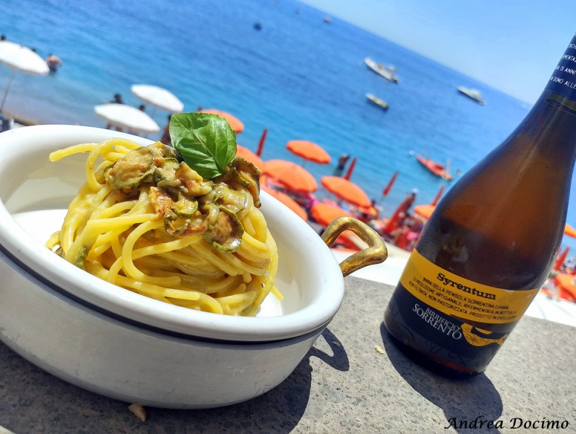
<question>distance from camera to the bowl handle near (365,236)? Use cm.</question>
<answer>36.9 cm</answer>
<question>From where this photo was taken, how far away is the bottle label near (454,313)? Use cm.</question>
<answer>37.6 cm</answer>
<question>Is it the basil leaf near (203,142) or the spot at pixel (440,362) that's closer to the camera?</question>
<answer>The basil leaf near (203,142)</answer>
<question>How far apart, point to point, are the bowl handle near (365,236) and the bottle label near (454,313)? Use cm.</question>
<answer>6.7 cm</answer>
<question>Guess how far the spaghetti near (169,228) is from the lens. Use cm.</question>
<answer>30.6 cm</answer>
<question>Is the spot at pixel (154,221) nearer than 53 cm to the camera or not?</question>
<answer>Yep</answer>
